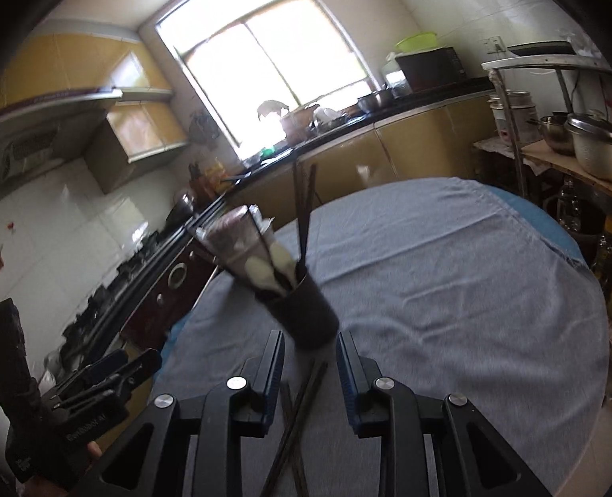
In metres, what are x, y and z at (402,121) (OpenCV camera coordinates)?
(0.468, -0.637, 1.018)

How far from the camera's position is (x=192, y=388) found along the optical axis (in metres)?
0.35

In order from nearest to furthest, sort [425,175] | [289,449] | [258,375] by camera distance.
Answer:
[258,375] → [289,449] → [425,175]

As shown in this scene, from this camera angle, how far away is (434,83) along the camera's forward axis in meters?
1.02

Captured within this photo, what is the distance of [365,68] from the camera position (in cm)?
135.9

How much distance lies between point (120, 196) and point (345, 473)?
1643 millimetres

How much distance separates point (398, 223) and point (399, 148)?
818mm

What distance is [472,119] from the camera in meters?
0.94

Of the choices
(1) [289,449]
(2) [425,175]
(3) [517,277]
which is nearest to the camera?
(1) [289,449]

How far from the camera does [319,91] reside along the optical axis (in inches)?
58.89

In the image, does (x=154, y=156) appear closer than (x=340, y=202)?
No

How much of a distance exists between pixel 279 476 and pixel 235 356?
0.23m

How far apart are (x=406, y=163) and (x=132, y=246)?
60.96 inches

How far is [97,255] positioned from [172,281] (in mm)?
675

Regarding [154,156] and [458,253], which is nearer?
[458,253]

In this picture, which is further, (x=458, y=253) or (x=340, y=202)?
(x=340, y=202)

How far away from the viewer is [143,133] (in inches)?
43.12

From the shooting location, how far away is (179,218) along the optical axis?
1.43 meters

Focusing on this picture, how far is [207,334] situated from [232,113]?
5.466 feet

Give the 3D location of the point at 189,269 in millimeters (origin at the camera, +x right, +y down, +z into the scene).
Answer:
(-403, 67, 778)

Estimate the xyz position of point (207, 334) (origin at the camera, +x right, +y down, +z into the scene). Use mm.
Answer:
(-216, 183, 478)

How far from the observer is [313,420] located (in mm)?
219

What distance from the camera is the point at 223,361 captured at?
38.1 centimetres
